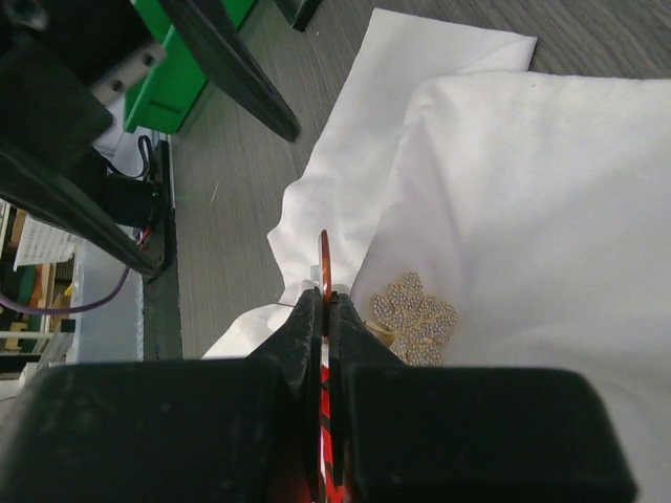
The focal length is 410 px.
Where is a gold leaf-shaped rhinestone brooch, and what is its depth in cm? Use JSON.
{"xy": [414, 320], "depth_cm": 18.3}
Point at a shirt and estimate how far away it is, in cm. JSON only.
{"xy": [493, 189], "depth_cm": 18.2}
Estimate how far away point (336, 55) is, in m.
0.299
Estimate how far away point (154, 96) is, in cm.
48.6
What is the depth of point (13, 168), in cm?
14.2
